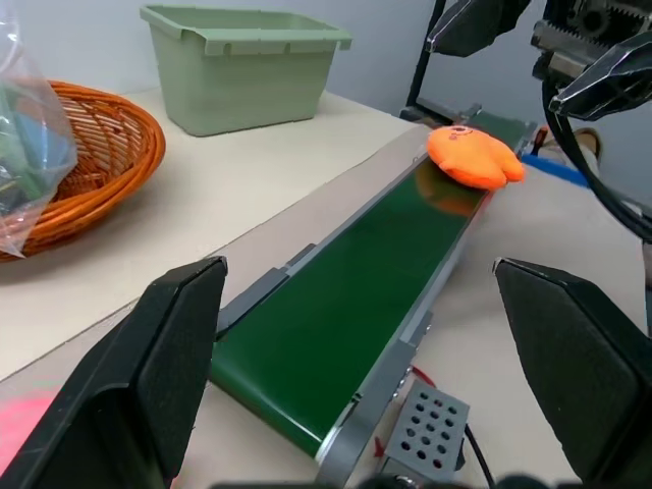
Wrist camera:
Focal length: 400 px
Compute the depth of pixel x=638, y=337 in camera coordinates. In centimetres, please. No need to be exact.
6 cm or so.

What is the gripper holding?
Nothing

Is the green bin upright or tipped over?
The green bin is upright.

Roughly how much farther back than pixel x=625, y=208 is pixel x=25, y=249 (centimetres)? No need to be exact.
7 cm farther.

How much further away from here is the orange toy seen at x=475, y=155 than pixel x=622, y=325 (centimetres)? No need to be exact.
Something like 34 cm.

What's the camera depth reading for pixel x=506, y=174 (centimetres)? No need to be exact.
About 41 cm.

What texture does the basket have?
A woven wicker texture

